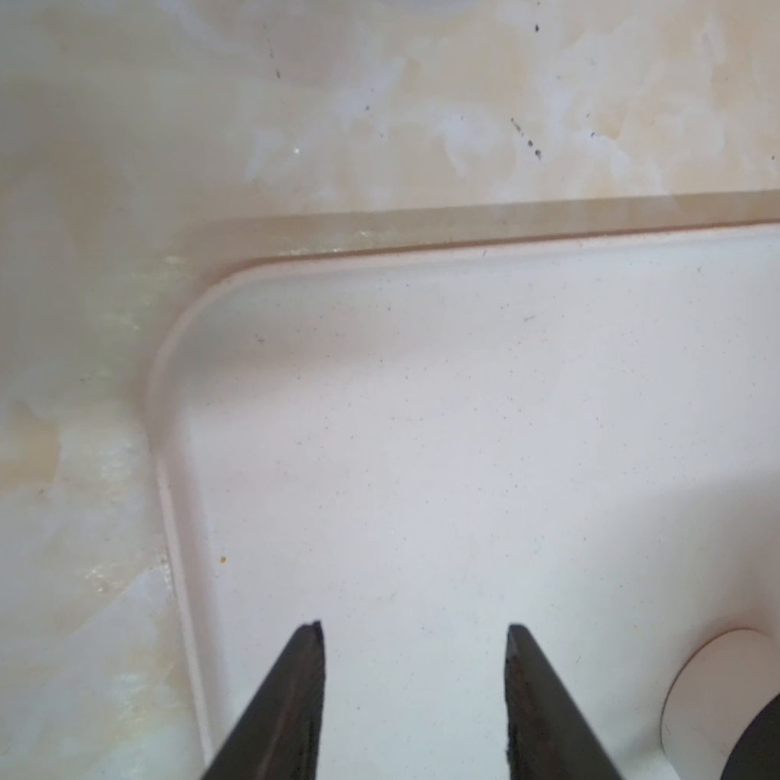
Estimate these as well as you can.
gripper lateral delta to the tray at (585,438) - 6cm right
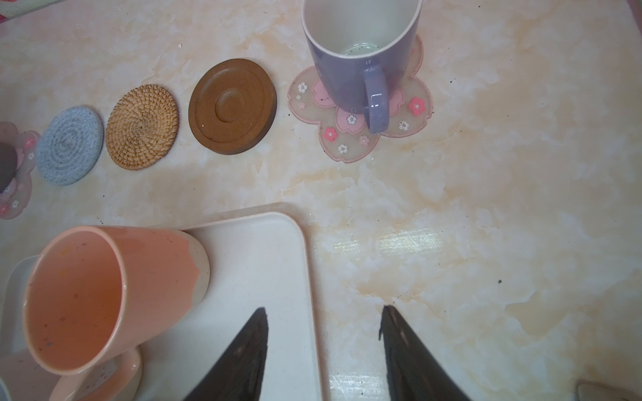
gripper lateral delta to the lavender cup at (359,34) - 4cm right
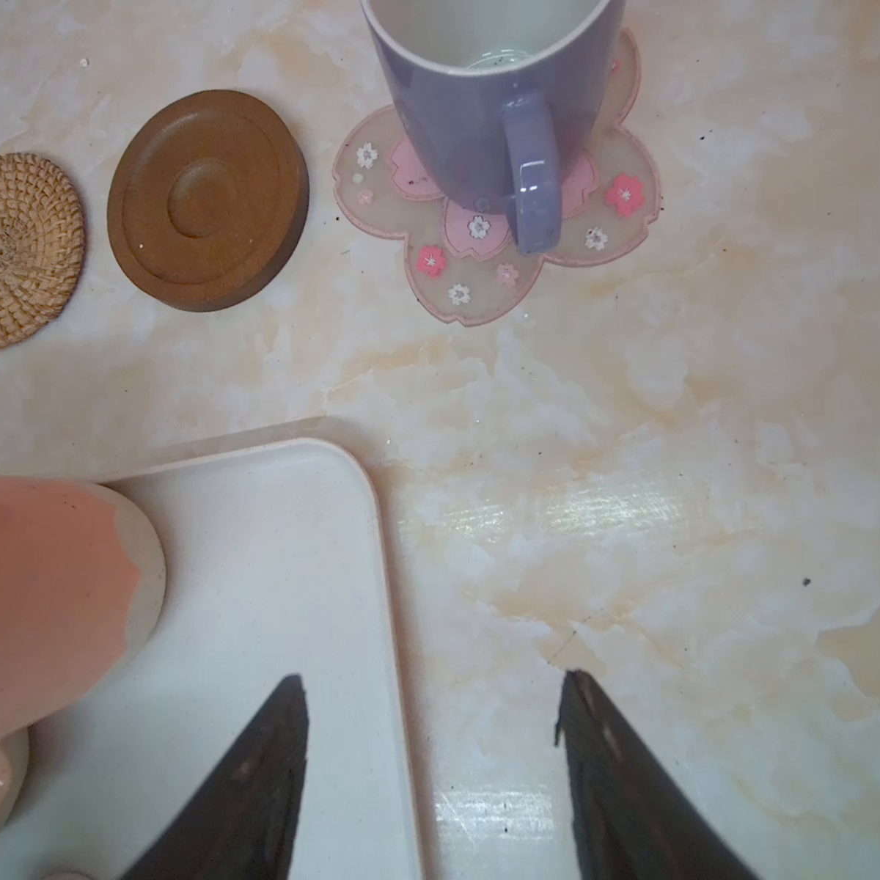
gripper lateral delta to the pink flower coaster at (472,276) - 2cm right
